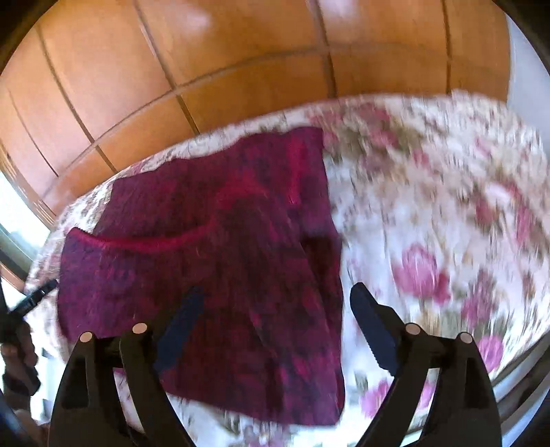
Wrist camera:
<question>what is distance of the floral bedspread at [447, 213] to the camera
No need to be exact. Answer in a sentence.</question>
<answer>It's about 209 millimeters away.</answer>
<question>I need to know which is nearer the camera, the surface at [373, 334] or the surface at [136, 168]. Answer in a sentence.</question>
<answer>Pretty sure it's the surface at [373, 334].</answer>
<question>How far away from the viewer does the surface at [444, 261] sit? No need to be exact. Tell me briefly.</question>
<answer>Looks like 178 millimeters.</answer>
<question>What's the camera depth reading for the surface at [393, 100]? No need to be exact. Tell me briefly.</question>
<answer>389 millimeters from the camera.</answer>
<question>Distance, the surface at [393, 100] to the floral bedspread at [447, 213]? No need to be exact. Answer in a sentence.</question>
<answer>I'd say 360 millimeters.</answer>
<question>Estimate the distance between the camera and the surface at [237, 132]. No need to be exact. Tell me briefly.</question>
<answer>About 429 millimeters.</answer>
<question>I'd like to know how much farther the surface at [377, 244] is than the surface at [164, 316] from where the camera is. No need to be exact. Tell me briefly.</question>
<answer>136 millimeters more distance.</answer>
<question>How much distance lies between the surface at [136, 168] and the surface at [373, 334], point to point? No need to be exact. Answer in a sentence.</question>
<answer>My estimate is 669 millimeters.</answer>
